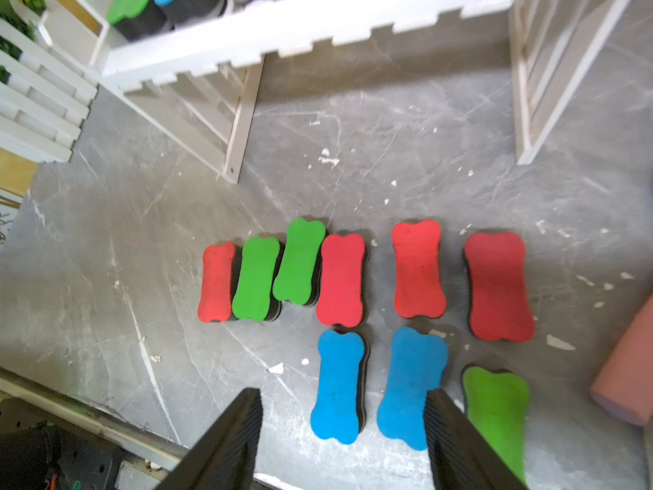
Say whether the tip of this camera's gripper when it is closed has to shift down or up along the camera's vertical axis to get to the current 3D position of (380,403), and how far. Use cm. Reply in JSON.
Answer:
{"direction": "down", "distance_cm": 6.2}

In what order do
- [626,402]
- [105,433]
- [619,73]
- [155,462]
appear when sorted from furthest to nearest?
1. [105,433]
2. [155,462]
3. [619,73]
4. [626,402]

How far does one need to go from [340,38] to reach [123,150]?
39.7 cm

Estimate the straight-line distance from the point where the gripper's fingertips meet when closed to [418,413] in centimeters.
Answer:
12.0

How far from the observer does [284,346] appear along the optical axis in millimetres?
246

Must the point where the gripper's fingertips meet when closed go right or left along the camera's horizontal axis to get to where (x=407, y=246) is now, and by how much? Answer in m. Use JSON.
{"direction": "right", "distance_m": 0.059}

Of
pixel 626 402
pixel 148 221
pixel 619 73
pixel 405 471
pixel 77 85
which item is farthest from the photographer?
pixel 77 85

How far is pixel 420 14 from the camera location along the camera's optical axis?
0.120 meters

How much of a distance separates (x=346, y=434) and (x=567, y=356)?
0.160 metres

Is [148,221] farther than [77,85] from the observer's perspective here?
No

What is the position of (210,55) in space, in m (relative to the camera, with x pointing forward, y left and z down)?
(0.161, 0.066, -0.101)

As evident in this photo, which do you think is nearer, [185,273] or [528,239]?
[528,239]

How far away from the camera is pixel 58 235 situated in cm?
39.8

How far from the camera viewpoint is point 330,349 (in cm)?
21.3

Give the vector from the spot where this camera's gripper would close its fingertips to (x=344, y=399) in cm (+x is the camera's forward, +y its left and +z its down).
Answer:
(10.6, -0.9, 5.5)

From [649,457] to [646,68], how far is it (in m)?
0.260

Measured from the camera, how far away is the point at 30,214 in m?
0.433

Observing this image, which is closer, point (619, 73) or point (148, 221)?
point (619, 73)

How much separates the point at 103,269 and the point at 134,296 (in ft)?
0.225

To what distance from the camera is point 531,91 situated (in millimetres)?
201

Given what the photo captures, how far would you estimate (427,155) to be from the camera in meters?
0.249

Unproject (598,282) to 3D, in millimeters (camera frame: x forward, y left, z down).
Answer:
(183, -189, 24)

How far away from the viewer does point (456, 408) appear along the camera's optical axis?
8.0cm

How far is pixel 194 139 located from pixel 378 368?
253 millimetres

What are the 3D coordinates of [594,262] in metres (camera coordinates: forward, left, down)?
(0.187, -0.189, 0.011)

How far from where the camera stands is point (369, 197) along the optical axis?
0.257 m

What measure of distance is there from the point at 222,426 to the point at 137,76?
206mm
